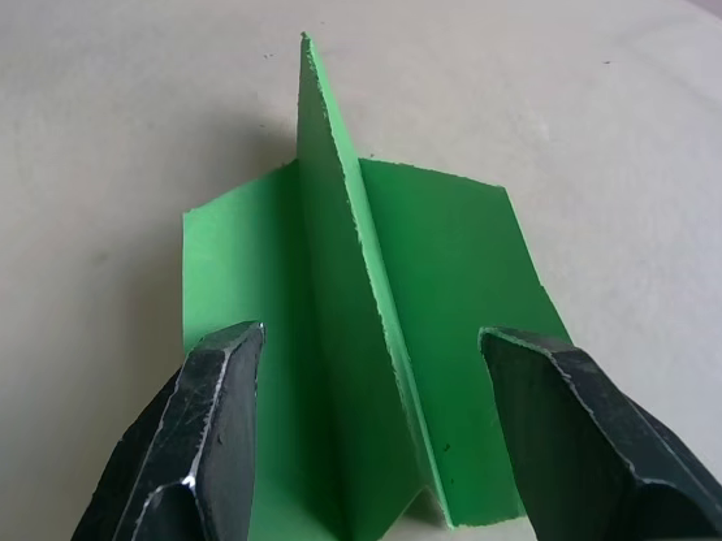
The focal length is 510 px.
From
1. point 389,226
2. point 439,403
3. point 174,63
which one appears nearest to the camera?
point 439,403

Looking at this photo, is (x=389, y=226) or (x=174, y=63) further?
(x=174, y=63)

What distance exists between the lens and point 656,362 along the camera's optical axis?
0.132m

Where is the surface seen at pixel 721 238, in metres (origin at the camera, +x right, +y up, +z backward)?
(0.108, 0.010, -0.155)

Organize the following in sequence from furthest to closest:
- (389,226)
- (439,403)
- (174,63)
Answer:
(174,63) > (389,226) > (439,403)

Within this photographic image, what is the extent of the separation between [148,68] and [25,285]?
0.323ft

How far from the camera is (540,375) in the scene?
3.05 inches

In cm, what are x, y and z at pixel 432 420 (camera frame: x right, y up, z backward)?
(1.5, -3.1, -10.5)

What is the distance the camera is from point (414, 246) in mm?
127

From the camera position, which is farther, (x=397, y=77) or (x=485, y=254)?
(x=397, y=77)

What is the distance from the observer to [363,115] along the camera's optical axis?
7.09 inches

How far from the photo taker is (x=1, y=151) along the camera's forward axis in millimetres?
155

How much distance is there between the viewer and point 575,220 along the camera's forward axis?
158mm

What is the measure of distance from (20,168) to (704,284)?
205 millimetres

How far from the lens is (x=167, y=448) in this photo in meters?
0.060

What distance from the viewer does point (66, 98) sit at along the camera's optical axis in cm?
17.2

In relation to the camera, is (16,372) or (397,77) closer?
(16,372)

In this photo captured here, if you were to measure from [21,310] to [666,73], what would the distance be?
9.11 inches

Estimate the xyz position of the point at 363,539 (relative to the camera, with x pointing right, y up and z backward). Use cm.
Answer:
(0.1, -5.1, -9.6)

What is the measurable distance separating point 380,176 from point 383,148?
0.035m

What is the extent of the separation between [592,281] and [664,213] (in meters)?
0.038

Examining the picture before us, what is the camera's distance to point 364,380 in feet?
0.330

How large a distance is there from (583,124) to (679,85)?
1.81 inches
